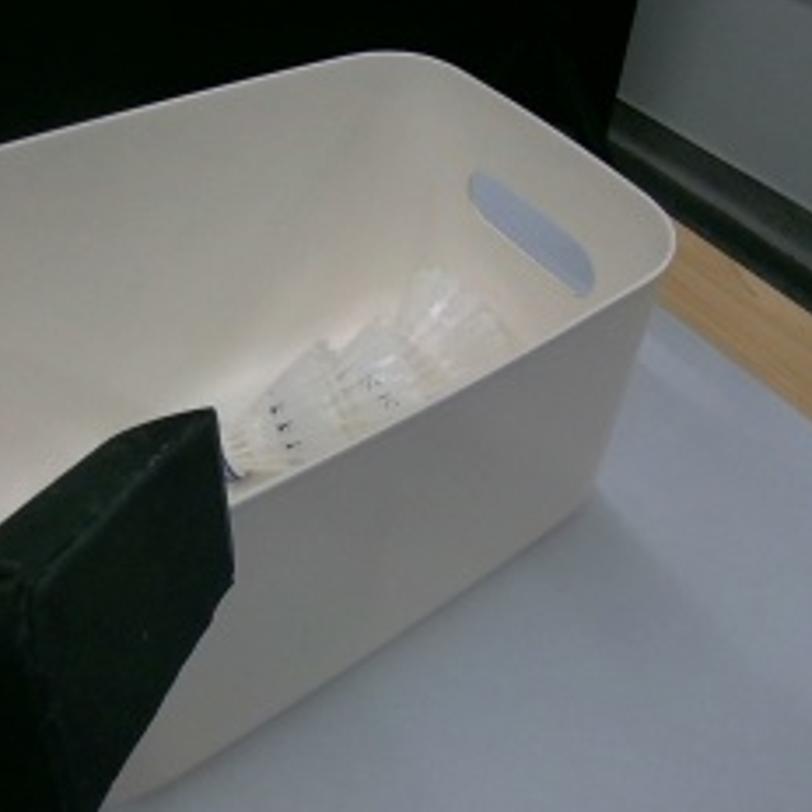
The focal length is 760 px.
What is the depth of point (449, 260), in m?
0.377
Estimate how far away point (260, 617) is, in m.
0.219
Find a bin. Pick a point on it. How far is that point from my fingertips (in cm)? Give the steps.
Where the fingertips would meet: pixel (559, 435), depth ≈ 11.2 cm
Bin: pixel (530, 393), depth ≈ 22.9 cm
Ahead = object depth - fingertip depth = 22.9 - 11.2 = 11.7 cm
Right of the fingertips ≈ 0.0 cm
Down from the fingertips ≈ -0.6 cm
Distance = √(ahead² + right² + down²) = √(11.7² + 0.0² + (-0.6)²) = 11.7 cm
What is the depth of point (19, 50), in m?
0.919
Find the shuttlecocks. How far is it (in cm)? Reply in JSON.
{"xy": [362, 379], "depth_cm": 32.8}
